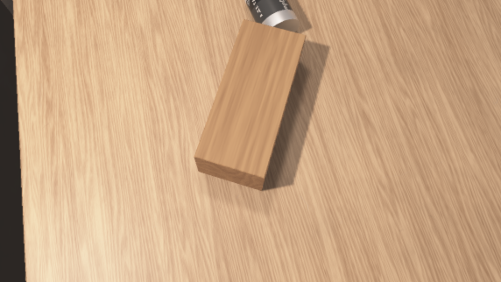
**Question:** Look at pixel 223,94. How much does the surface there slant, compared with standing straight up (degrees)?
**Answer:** 90

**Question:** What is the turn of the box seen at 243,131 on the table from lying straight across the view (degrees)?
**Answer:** 73

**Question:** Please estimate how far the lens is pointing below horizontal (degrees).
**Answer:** 71

